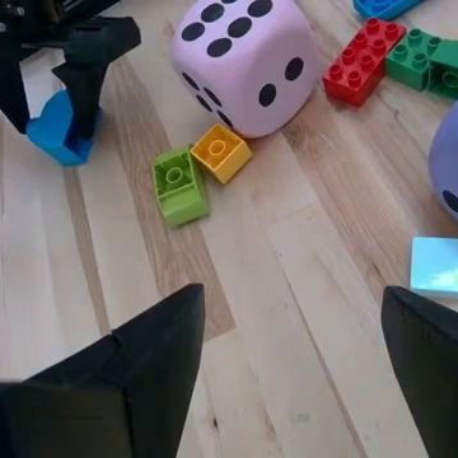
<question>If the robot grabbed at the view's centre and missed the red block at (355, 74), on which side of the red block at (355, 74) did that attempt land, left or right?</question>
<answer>left</answer>
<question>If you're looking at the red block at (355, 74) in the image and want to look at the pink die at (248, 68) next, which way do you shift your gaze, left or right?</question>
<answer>left</answer>
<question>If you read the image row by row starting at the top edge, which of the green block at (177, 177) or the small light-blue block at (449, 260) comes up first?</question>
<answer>the green block</answer>
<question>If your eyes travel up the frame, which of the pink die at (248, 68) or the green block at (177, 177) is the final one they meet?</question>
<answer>the pink die</answer>
